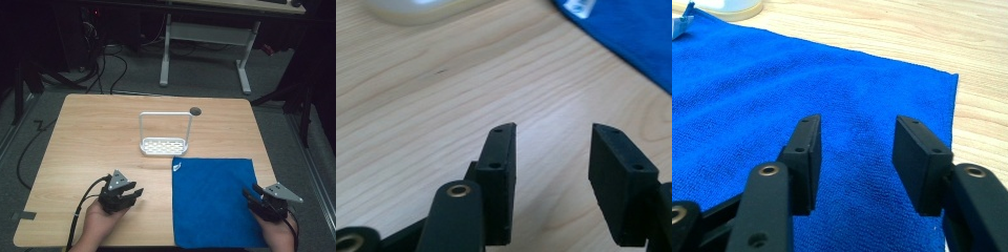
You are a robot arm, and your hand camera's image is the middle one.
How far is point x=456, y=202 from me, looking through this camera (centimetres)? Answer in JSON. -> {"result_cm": 6.5}
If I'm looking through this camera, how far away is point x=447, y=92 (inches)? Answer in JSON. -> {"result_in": 6.4}
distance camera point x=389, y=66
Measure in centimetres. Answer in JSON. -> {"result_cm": 17.3}
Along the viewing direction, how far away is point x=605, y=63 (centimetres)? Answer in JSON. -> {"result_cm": 18.4}
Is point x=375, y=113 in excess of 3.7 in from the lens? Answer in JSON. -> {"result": true}
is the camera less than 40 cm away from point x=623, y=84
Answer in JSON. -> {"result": true}
